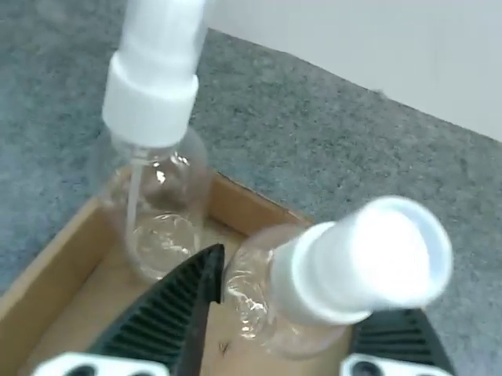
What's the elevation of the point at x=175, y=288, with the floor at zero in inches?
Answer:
3.6 in
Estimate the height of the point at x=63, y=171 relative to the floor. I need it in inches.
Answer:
0.0 in
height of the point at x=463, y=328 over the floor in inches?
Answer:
0.0 in
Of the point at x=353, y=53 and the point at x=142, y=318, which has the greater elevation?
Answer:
the point at x=142, y=318
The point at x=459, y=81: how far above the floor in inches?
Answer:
1.3 in
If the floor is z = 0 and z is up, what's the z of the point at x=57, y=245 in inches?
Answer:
1.6 in
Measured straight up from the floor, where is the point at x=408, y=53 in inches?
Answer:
1.5 in
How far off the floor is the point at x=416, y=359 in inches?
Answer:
4.3 in
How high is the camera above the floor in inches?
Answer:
7.5 in
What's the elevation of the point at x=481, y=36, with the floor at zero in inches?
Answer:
2.6 in
